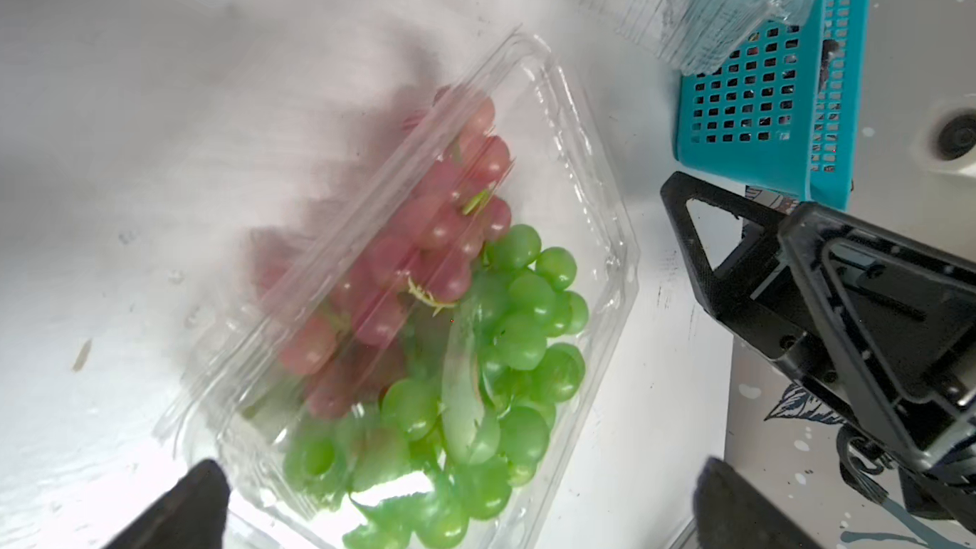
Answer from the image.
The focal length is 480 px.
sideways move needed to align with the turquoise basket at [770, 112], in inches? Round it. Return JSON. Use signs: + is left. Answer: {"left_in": -9}
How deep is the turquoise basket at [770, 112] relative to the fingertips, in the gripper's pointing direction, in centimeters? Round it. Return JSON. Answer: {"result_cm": 29}
